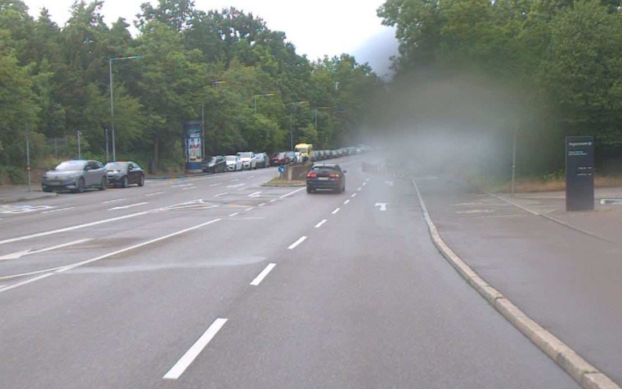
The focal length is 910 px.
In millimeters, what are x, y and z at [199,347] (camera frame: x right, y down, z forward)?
(-1021, 1334, 8380)

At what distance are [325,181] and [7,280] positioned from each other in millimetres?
32212

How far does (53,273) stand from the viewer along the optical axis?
14051 mm

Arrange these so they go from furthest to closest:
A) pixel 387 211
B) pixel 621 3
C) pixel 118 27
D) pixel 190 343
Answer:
pixel 118 27
pixel 621 3
pixel 387 211
pixel 190 343

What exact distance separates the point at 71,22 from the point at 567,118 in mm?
48515

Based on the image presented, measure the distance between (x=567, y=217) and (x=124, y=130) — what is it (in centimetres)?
4752

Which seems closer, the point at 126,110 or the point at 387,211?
the point at 387,211

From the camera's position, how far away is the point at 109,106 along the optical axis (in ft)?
219

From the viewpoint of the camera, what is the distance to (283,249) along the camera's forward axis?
18530 millimetres

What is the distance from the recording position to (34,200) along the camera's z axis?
37.7 meters

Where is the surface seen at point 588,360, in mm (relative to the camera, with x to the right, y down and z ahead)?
(2266, 1289, 7331)

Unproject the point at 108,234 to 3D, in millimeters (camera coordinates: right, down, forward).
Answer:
(-4808, 906, 21802)

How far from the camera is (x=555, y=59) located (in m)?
41.3

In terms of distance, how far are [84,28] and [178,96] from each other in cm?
876

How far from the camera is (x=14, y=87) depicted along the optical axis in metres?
51.1

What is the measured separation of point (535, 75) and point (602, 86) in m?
3.06

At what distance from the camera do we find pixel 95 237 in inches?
821

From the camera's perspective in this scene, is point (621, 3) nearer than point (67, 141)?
Yes

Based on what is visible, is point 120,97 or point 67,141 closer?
point 67,141

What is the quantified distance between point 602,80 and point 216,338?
119 feet

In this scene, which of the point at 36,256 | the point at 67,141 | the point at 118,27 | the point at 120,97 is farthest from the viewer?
the point at 118,27

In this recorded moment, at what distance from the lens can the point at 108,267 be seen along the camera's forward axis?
15216mm

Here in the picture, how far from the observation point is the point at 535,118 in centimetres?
4172
